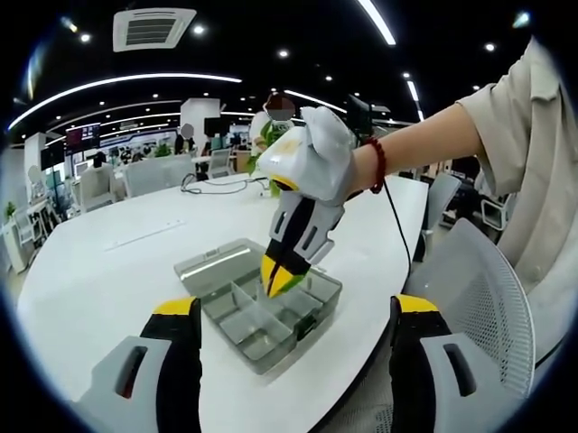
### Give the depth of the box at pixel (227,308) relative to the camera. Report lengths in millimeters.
239 millimeters.

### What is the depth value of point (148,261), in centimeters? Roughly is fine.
33 centimeters.

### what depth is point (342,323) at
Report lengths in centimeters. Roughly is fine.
23 centimeters.

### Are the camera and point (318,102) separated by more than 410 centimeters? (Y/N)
Y.

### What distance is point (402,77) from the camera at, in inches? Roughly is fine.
119 inches.

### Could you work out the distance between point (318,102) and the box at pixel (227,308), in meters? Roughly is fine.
6.18 meters.

